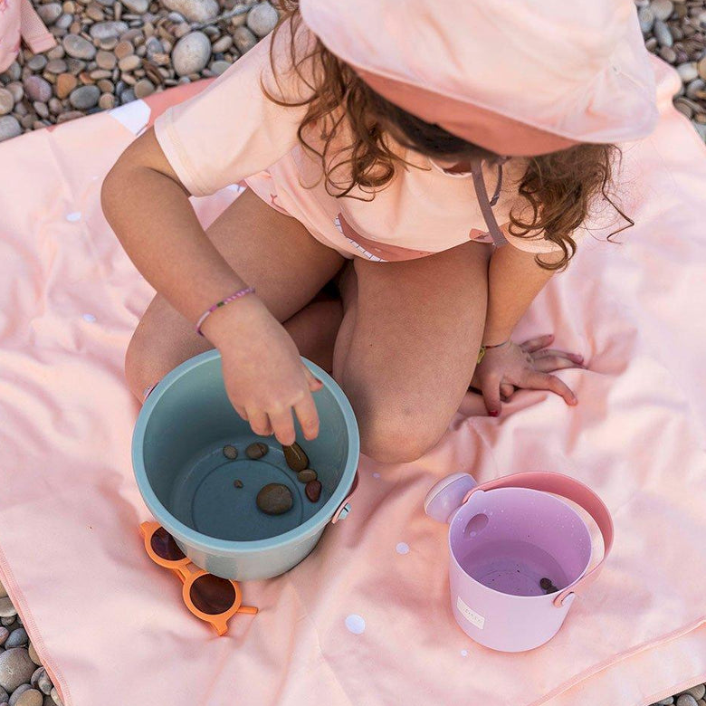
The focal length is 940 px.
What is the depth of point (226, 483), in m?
1.231
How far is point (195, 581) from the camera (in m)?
1.227
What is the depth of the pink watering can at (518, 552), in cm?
120.4
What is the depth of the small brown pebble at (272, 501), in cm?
126.5
